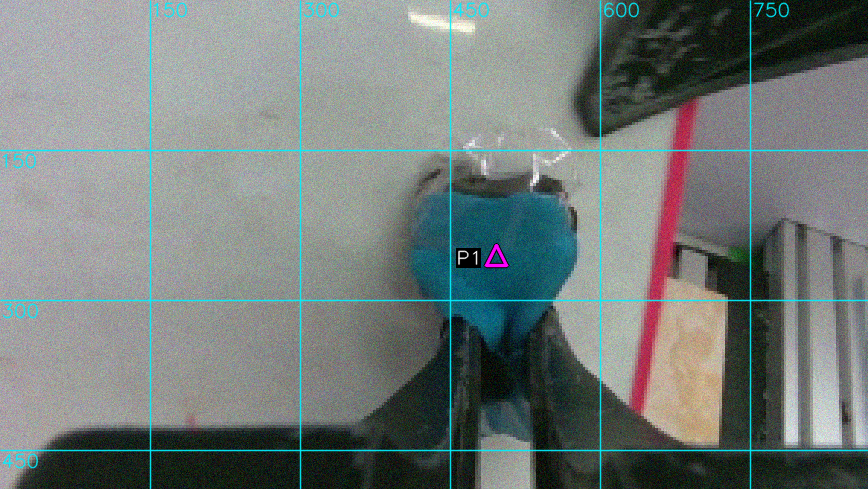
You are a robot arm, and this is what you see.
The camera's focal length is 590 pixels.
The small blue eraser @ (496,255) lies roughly 34 mm from the fingertips.
